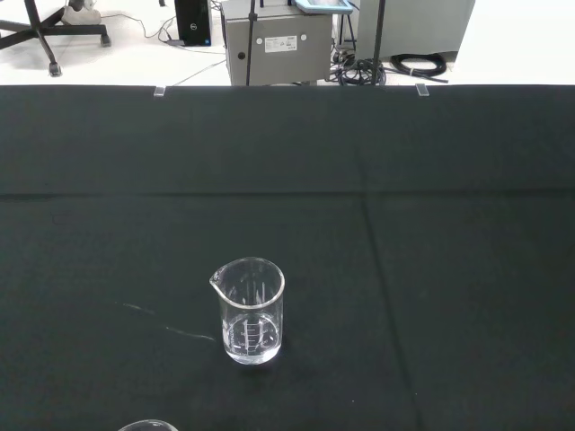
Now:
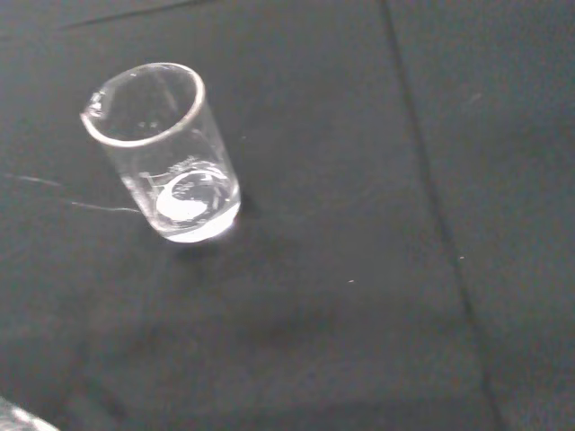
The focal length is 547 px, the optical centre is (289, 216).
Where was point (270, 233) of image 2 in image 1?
[301, 364]
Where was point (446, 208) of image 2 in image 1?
[407, 362]
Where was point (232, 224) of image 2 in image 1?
[275, 355]
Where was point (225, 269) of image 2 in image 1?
[273, 385]
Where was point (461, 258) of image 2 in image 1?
[415, 394]
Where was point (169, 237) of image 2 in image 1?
[237, 360]
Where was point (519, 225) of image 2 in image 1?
[448, 377]
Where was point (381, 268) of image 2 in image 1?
[369, 395]
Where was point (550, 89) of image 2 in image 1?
[467, 294]
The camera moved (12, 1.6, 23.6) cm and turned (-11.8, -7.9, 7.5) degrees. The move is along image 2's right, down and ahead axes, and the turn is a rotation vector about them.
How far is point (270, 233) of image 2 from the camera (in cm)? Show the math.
Same point in image 1: (301, 364)
Lens distortion: small
Corrected for the turn = (301, 364) rotated by (11.8, 7.9, -7.5) degrees = (387, 242)
Shift in x = 387 − 270 = 117 px
Pixels from centre = 387 − 289 = 98 px
Depth = (focal length × move right − pixels from centre × move ahead) / shift = (547 × 12 − 98 × 23.6) / 117 = (6564 − 2312.8) / 117 = 4251.2 / 117 = 36.3 cm
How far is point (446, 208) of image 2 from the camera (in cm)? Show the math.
Same point in image 1: (407, 362)
Lens distortion: small
Corrected for the turn = (407, 362) rotated by (11.8, 7.9, -7.5) degrees = (495, 228)
Shift in x = 495 − 446 = 49 px
Pixels from centre = 495 − 289 = 206 px
Depth = (focal length × move right − pixels from centre × move ahead) / shift = (547 × 12 − 206 × 23.6) / 49 = (6564 − 4861.6) / 49 = 1702.4 / 49 = 34.7 cm
